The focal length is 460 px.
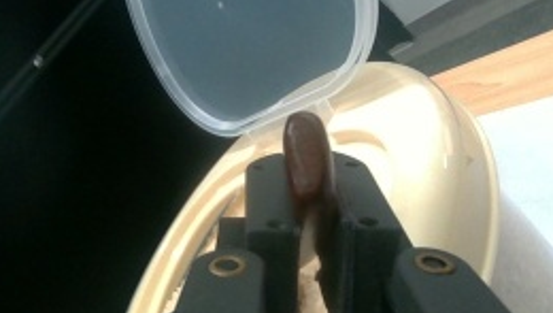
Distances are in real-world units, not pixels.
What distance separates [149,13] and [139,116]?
101.5 centimetres

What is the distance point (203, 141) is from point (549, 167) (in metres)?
1.09

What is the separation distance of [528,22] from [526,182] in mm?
1383

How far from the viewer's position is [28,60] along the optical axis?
1.10 meters

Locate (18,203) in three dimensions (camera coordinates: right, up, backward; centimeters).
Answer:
(-59.2, -10.7, -103.4)

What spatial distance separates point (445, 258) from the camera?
0.236 ft

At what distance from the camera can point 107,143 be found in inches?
46.05

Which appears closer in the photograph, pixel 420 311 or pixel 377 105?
pixel 420 311

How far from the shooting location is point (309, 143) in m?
0.09

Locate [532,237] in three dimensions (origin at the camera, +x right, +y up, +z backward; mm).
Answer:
(96, -31, -176)

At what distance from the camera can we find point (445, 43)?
5.640 ft

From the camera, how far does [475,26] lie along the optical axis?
5.448 ft

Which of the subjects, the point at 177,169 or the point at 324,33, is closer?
the point at 324,33

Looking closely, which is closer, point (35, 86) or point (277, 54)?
point (277, 54)

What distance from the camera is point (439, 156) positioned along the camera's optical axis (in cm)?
14.1

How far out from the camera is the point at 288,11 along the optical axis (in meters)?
0.19

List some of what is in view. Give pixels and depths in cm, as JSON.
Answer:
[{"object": "spoon", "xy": [307, 158], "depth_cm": 8.9}]

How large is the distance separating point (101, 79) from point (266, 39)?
3.585ft
